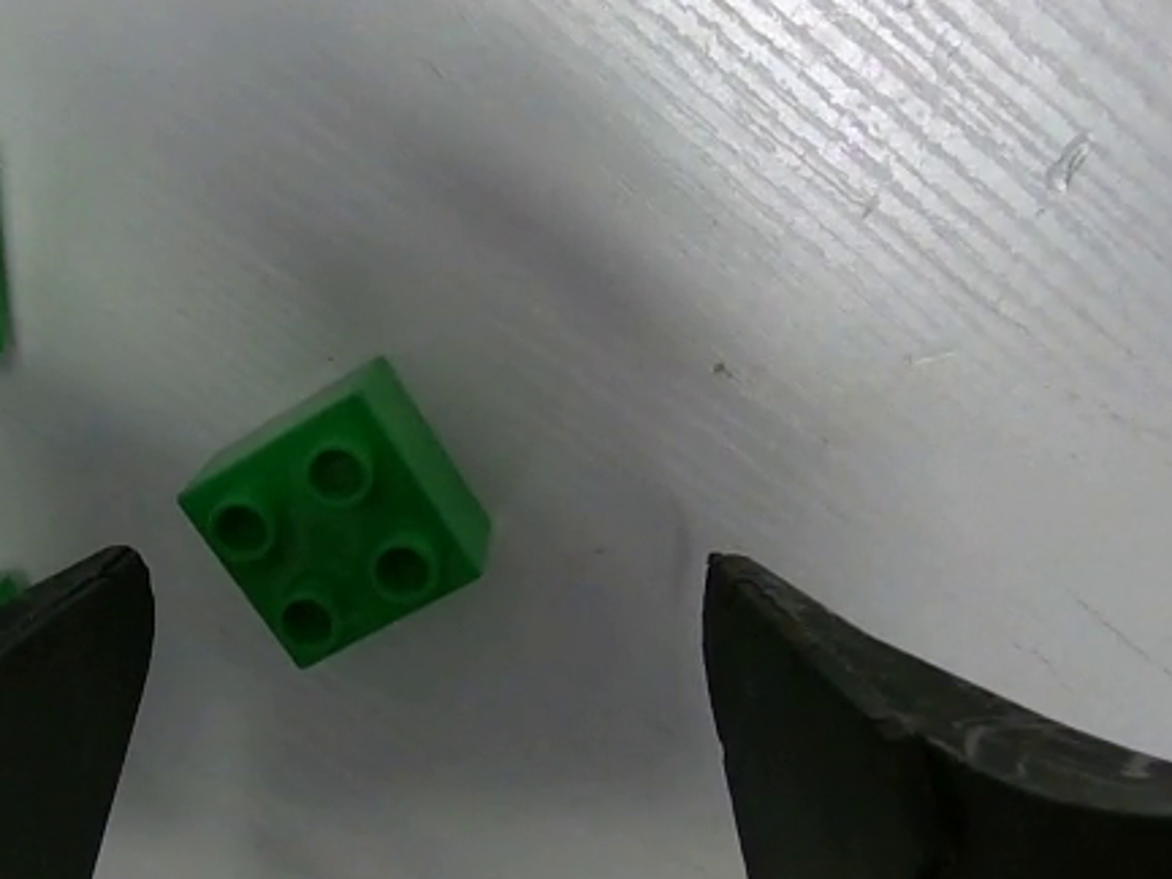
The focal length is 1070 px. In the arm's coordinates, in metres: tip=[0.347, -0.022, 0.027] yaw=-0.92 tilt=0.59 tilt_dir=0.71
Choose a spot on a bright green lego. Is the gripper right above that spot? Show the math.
Bright green lego: pixel (337, 514)
Where the gripper would land: (421, 577)
Gap right in the picture ≈ -0.011 m
Gap up in the picture ≈ 0.010 m
Picture right, in the arm's axes = (cos(yaw), sin(yaw)) = (cos(-0.92), sin(-0.92)) = (0.606, -0.796)
Picture up, in the arm's axes = (-sin(yaw), cos(yaw)) = (0.796, 0.606)
Move = gap right × picture right + gap up × picture up = -0.011 × (0.606, -0.796) + 0.010 × (0.796, 0.606) = (0.001, 0.015) m
Target = tip + move = (0.347, -0.022) + (0.001, 0.015) = (0.348, -0.007) m
Length of the move = √(0.001² + 0.015²) = 0.015 m
Lined up (within 0.02 m)? 0.015 < 0.02, so yes
